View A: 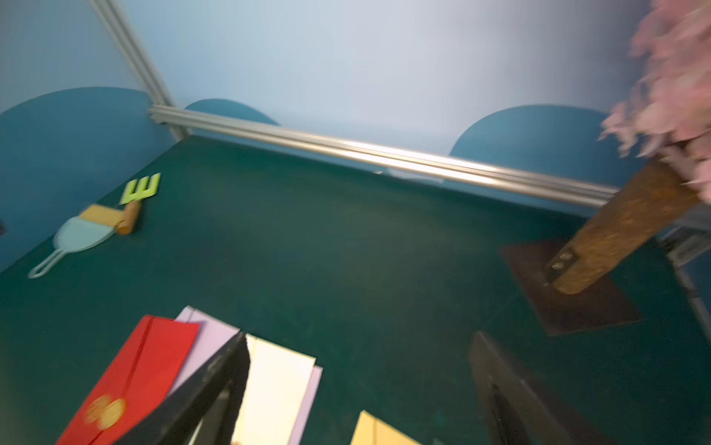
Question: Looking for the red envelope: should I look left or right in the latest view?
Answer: left

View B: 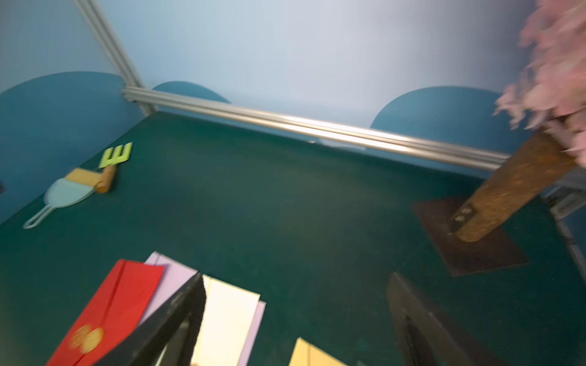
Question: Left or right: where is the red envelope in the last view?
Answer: left

